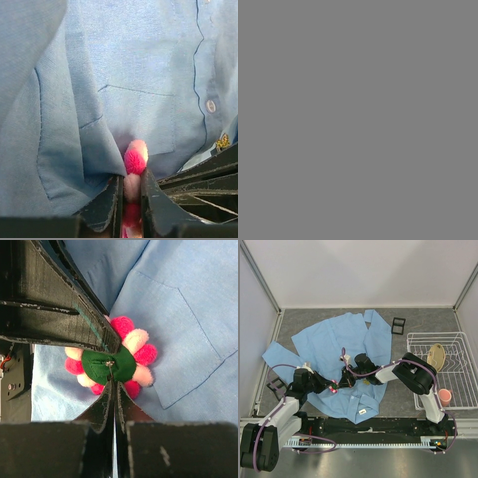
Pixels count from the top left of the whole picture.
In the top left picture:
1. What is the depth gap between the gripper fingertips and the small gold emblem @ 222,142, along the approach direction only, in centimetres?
approx. 9.4 centimetres
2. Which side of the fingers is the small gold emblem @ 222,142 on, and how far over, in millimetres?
100 millimetres right
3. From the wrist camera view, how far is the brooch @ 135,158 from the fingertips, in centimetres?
approx. 1.3 centimetres
